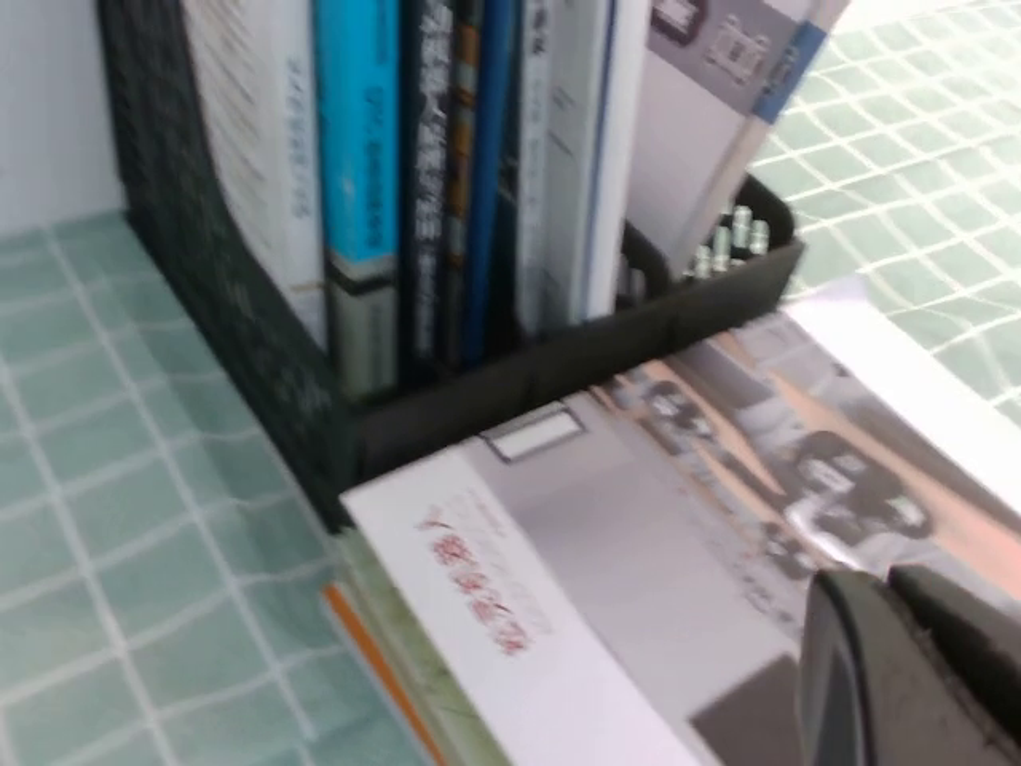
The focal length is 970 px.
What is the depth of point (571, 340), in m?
0.411
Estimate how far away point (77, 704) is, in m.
0.376
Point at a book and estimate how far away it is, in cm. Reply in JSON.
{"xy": [356, 32], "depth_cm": 30.5}
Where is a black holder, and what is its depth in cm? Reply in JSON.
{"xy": [339, 442], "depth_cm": 38.7}
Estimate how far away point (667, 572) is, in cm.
38.0
